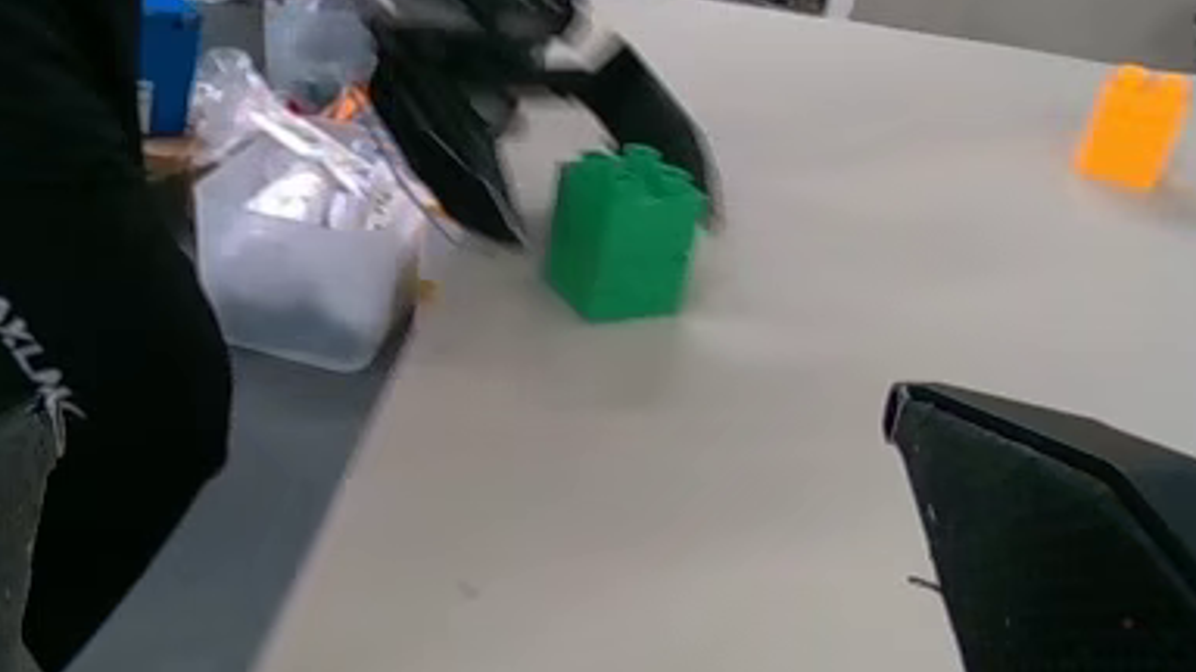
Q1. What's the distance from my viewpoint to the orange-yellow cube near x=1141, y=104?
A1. 50.0 centimeters

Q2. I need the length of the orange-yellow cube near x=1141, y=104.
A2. 4.8 centimeters

